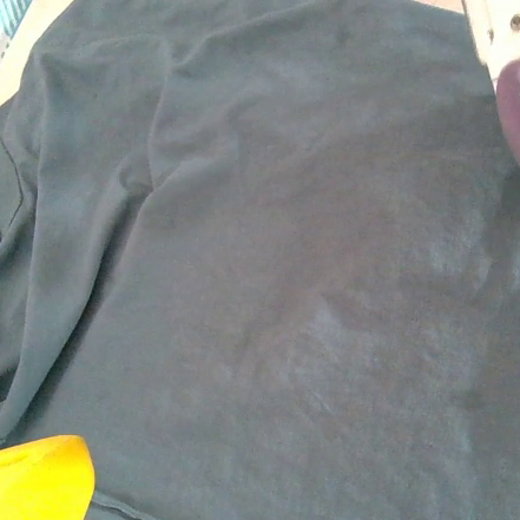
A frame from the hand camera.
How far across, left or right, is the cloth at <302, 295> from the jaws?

1.1 cm to the left

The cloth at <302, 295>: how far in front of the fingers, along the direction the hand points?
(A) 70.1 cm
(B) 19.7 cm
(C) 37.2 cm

B

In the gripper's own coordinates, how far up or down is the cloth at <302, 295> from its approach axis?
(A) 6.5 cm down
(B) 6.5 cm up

A

